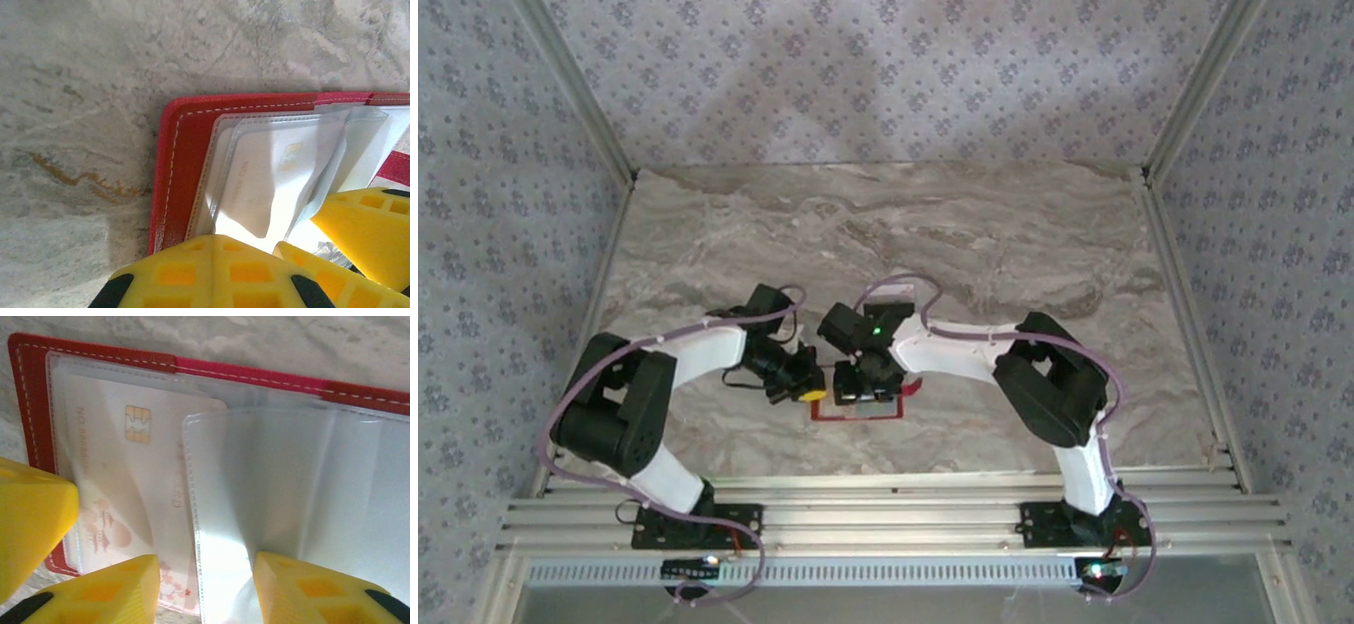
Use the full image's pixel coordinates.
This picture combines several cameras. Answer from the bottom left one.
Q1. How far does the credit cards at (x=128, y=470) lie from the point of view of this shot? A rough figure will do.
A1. Looks like 9 centimeters.

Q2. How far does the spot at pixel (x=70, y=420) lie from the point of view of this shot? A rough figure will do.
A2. Looks like 9 centimeters.

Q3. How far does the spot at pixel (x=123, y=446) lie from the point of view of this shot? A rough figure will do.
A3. Looks like 9 centimeters.

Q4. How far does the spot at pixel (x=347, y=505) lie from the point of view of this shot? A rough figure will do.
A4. Looks like 8 centimeters.

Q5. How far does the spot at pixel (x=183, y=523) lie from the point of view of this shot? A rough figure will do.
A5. Looks like 9 centimeters.

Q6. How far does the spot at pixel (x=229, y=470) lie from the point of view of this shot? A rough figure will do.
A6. Looks like 8 centimeters.

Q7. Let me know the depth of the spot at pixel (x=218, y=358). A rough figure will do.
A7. Depth: 7 centimeters.

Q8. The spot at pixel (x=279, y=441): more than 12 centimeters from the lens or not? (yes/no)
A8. No.

